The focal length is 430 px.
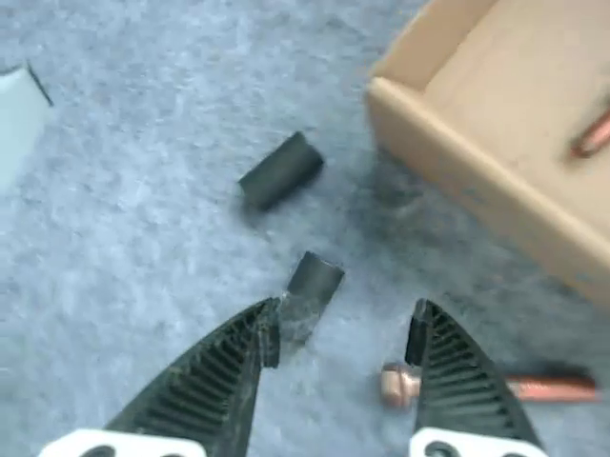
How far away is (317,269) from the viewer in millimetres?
166

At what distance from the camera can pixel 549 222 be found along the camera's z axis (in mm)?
117

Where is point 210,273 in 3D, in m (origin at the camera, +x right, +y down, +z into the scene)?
(-0.047, 0.020, 0.189)

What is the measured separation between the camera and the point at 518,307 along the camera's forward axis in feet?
0.535

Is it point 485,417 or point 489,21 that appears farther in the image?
point 489,21

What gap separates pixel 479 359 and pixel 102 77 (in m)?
0.215

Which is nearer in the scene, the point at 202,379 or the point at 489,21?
the point at 202,379

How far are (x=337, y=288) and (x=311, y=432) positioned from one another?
0.190ft

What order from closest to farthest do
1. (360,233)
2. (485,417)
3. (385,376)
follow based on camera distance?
1. (485,417)
2. (385,376)
3. (360,233)

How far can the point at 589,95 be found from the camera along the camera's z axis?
168mm

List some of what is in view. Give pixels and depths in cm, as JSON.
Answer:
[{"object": "copper bolt", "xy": [548, 387], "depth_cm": 15.0}, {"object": "box", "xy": [448, 153], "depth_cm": 12.8}]

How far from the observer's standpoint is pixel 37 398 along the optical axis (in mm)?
197

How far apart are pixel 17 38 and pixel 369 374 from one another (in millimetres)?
252

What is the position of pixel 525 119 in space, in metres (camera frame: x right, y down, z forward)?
(0.083, -0.043, 0.171)

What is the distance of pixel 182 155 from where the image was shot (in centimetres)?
20.1

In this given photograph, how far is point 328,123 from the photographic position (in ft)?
0.622

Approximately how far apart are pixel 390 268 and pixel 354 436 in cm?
6.7

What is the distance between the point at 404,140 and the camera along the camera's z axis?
0.150 m
